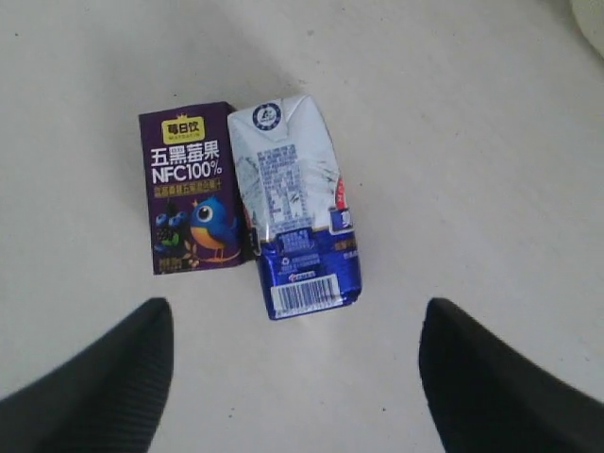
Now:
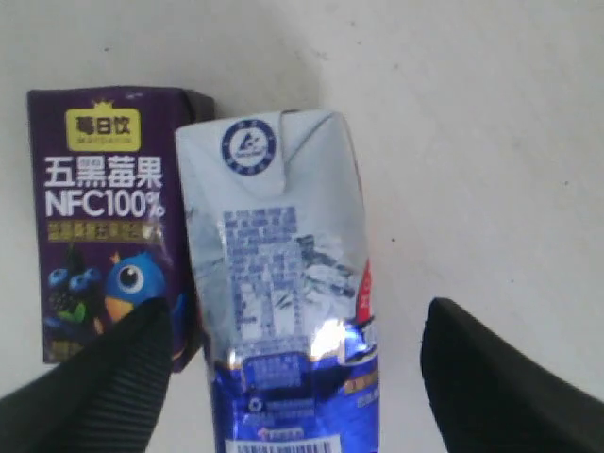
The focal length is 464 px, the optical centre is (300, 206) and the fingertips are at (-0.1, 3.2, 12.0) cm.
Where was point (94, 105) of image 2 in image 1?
[177, 117]
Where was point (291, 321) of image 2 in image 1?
[300, 209]
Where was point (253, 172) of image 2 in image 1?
[270, 128]
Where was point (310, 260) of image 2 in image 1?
[306, 173]
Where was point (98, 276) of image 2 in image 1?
[185, 215]
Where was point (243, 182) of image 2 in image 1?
[266, 134]
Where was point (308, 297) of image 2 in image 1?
[308, 194]
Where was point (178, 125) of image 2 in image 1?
[228, 114]
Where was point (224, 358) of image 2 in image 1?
[265, 237]
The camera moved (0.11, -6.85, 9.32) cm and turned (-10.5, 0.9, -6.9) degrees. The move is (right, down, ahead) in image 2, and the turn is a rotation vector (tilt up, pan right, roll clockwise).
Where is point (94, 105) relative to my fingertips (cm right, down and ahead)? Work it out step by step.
In image 1: (177, 117)
Lens distortion: small
Corrected for the turn = (177, 117) rotated by (10.5, -0.9, 6.9) degrees = (179, 8)
Disparity in y = 8 - 105 = -97 px
Pixels from centre = 8 - 206 = -198 px
Depth = (focal length · move down - pixels from centre · move ahead) / disparity = (464 · (-6.85) - (-198) · 9.32) / (-97) = (-3178.4 - (-1845.36)) / (-97) = -1333.04 / (-97) = 13.7 cm
Right of the camera = (x - centre x) · depth / focal length = (94 - 300) · 13.7 / 464 = -6.1 cm
Down from the camera = (y - centre y) · depth / focal length = (105 - 206) · 13.7 / 464 = -3.0 cm
Offset = (right, down, depth) - fingertips = (-6.1, -3.0, 13.7) - (-0.1, 3.2, 12.0) = (-6.0, -6.2, 1.7) cm
If I closed now, would that point be between the fingertips? no
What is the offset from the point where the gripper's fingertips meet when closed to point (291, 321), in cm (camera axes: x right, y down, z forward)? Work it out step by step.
In image 1: (300, 209)
Lens distortion: small
Corrected for the turn = (300, 209) rotated by (10.5, -0.9, 6.9) degrees = (297, 123)
Disparity in y = 123 - 321 = -198 px
Pixels from centre = 123 - 206 = -83 px
Depth = (focal length · move down - pixels from centre · move ahead) / disparity = (464 · (-6.85) - (-83) · 9.32) / (-198) = (-3178.4 - (-773.56)) / (-198) = -2404.84 / (-198) = 12.1 cm
Right of the camera = (x - centre x) · depth / focal length = (291 - 300) · 12.1 / 464 = -0.2 cm
Down from the camera = (y - centre y) · depth / focal length = (321 - 206) · 12.1 / 464 = 3.0 cm
Offset = (right, down, depth) - fingertips = (-0.2, 3.0, 12.1) - (-0.1, 3.2, 12.0) = (-0.1, -0.2, 0.1) cm
If I closed now, would that point be between the fingertips? yes
